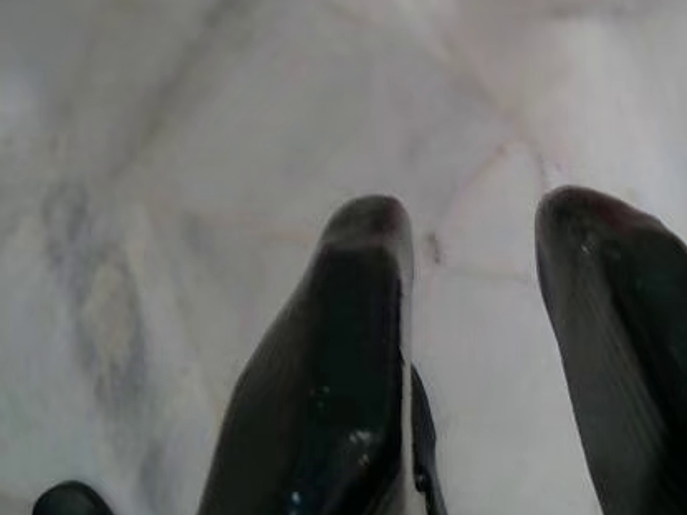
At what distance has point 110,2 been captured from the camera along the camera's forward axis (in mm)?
826

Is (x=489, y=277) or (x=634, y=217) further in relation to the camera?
(x=489, y=277)

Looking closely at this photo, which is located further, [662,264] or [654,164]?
[654,164]

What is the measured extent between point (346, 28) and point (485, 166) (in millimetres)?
224

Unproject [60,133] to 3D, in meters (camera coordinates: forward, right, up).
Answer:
(0.770, -0.314, 0.139)

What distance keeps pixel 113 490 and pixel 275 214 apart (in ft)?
1.014

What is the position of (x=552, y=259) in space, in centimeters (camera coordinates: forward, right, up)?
(8.9, 2.8, 0.0)

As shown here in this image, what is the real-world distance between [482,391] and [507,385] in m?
0.025

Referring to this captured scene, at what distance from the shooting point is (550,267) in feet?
0.298

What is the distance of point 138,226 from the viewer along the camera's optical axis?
2.368ft

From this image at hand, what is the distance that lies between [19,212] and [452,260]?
463 millimetres

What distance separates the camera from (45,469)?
2.298ft

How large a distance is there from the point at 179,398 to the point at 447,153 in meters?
0.366

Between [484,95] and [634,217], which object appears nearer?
[634,217]

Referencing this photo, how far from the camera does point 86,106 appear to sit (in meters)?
0.778

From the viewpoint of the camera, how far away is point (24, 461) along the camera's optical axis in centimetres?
70.5

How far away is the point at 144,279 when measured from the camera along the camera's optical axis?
712 millimetres

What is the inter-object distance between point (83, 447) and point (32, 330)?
13.0cm

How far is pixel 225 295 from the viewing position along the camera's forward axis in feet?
2.292

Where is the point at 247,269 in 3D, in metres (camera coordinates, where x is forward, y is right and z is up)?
(0.699, -0.097, -0.012)

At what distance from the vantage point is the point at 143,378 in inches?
27.51
